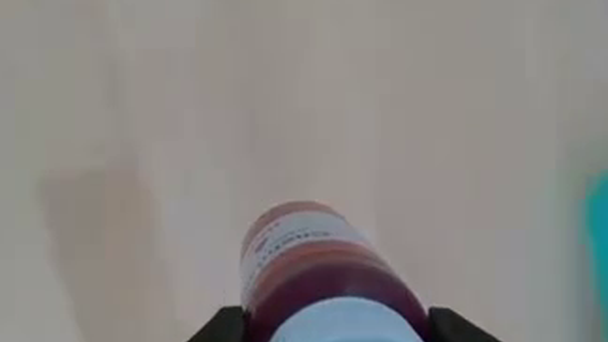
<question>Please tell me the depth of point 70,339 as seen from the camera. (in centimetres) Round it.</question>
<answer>Somewhere near 26 cm.</answer>
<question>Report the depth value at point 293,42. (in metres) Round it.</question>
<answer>I'd estimate 0.26 m.</answer>
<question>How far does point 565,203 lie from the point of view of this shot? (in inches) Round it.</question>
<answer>11 in, roughly.</answer>
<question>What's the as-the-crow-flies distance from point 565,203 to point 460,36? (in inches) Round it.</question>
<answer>4 in or so.</answer>
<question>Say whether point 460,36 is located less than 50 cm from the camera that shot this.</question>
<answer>yes</answer>
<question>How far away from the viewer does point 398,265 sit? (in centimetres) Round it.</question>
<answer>Looks like 28 cm.</answer>
